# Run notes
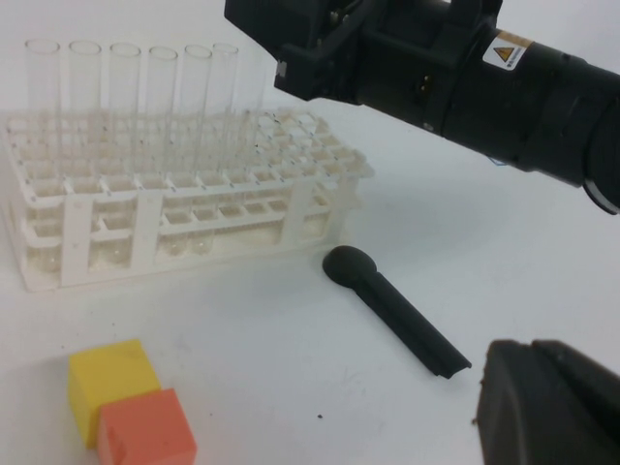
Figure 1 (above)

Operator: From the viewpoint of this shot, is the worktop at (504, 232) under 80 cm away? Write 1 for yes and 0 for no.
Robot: 1
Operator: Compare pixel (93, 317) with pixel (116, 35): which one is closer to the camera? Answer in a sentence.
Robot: Depth-wise, of pixel (93, 317) and pixel (116, 35), the nearer is pixel (93, 317).
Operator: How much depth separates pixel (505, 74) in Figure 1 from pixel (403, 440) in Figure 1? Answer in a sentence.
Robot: Subtracting the depth of pixel (505, 74) in Figure 1 from that of pixel (403, 440) in Figure 1 gives 4.7 cm.
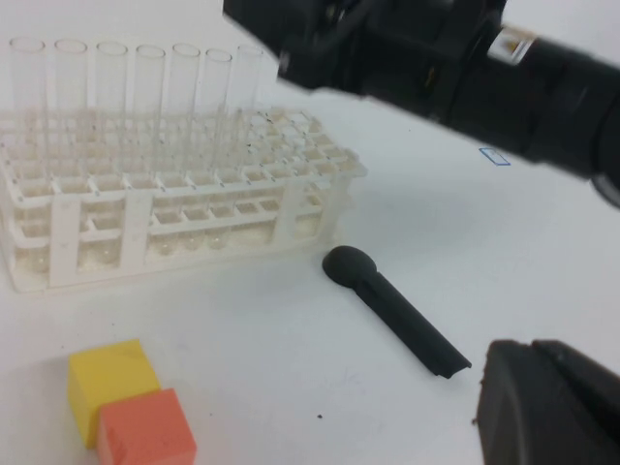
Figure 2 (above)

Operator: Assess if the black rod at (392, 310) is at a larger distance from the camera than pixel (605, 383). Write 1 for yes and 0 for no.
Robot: 1
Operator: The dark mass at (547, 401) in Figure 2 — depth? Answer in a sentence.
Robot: Measured from the camera, the dark mass at (547, 401) in Figure 2 is 8.6 cm away.
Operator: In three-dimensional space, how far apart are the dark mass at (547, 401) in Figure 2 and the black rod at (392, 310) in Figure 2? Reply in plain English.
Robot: Straight-line distance, the dark mass at (547, 401) in Figure 2 to the black rod at (392, 310) in Figure 2: 33.5 cm.
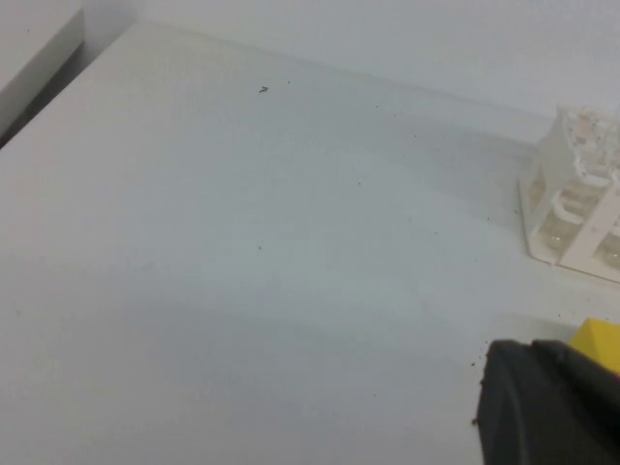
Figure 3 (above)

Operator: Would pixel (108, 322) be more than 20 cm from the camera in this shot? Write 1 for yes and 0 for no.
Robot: 1
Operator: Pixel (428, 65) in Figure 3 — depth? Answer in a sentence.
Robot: The distance from the camera to pixel (428, 65) in Figure 3 is 57.5 cm.
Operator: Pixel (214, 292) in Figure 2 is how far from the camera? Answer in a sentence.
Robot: Seen from the camera, pixel (214, 292) in Figure 2 lies at a depth of 41.1 cm.
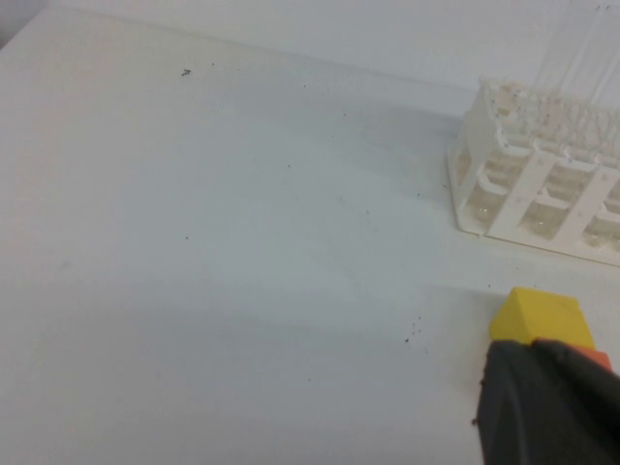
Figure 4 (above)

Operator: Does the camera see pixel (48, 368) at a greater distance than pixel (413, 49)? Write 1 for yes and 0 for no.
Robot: 0
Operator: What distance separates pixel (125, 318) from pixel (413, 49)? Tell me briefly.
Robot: Straight-line distance, pixel (125, 318) to pixel (413, 49): 45.8 cm.
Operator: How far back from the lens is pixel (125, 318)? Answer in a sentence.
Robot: The picture puts pixel (125, 318) at a depth of 30.4 cm.
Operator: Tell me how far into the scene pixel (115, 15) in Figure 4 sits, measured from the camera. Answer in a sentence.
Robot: The estimated depth of pixel (115, 15) in Figure 4 from the camera is 64.8 cm.
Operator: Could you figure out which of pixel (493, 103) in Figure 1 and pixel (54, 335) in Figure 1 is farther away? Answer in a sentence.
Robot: Out of pixel (493, 103) in Figure 1 and pixel (54, 335) in Figure 1, the one further from the camera is pixel (54, 335) in Figure 1.
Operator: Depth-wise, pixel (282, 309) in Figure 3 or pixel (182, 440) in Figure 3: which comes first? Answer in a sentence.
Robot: Comparing pixel (282, 309) in Figure 3 with pixel (182, 440) in Figure 3, the nearer to the camera is pixel (182, 440) in Figure 3.
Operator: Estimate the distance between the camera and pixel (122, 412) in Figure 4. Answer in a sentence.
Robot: The distance between the lens and pixel (122, 412) in Figure 4 is 26.1 cm.
